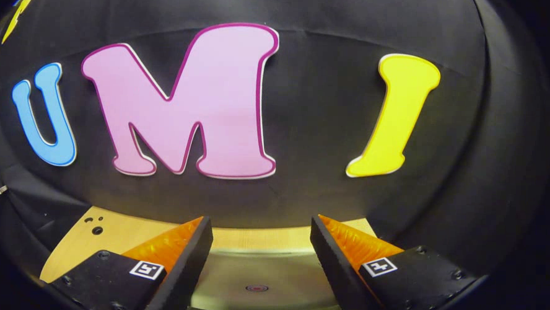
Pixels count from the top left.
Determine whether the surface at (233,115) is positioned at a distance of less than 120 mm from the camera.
No
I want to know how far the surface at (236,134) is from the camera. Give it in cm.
31.9 cm
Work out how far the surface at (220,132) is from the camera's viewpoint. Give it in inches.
12.3 in
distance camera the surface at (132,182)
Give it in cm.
38.7 cm
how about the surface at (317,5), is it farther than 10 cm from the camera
Yes
